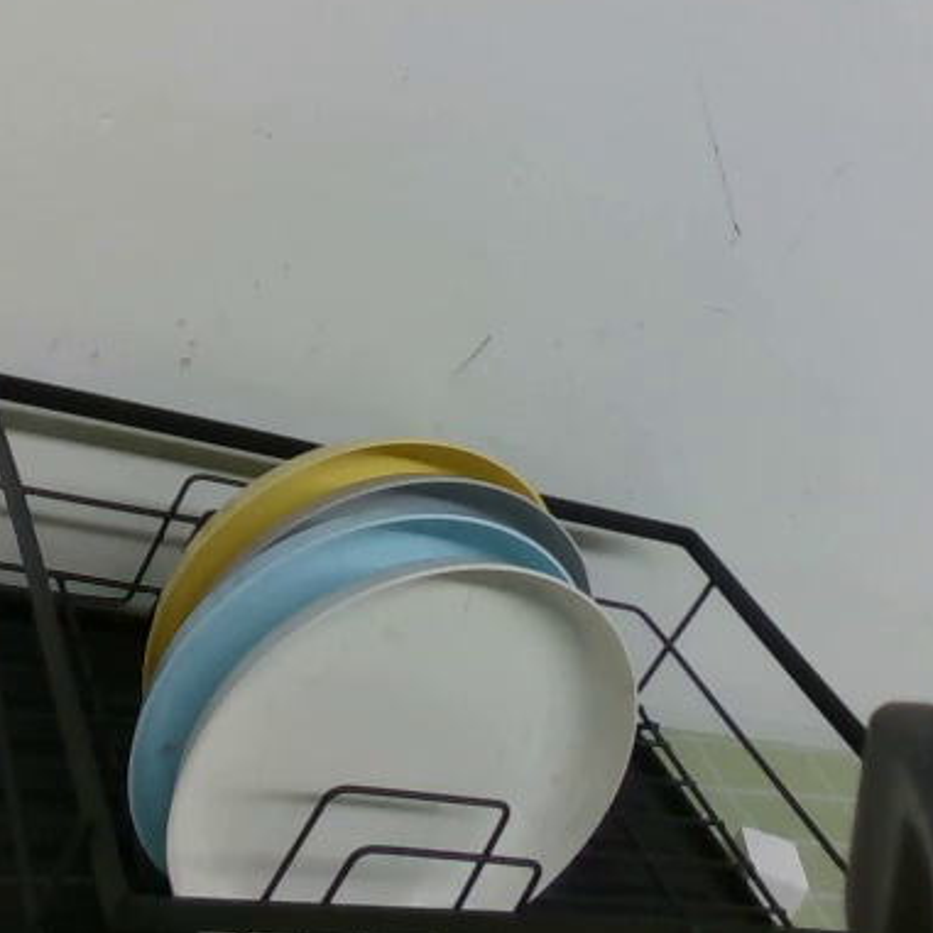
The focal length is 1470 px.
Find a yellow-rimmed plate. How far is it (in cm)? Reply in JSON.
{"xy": [336, 466], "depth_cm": 62.8}
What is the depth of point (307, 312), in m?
0.732
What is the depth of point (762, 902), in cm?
80.9
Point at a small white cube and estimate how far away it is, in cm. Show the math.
Location: (777, 858)
Endpoints: (752, 828), (804, 899)
Apparent size = √((804 - 752)² + (899 - 828)²) = 88 px
Real size ≈ 4.8 cm
Distance from the camera = focal length × real size / apparent size = 1470 × 4.8 / 88 = 80.2 cm
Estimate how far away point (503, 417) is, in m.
0.810
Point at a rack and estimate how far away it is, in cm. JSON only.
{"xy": [3, 655], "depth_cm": 68.0}
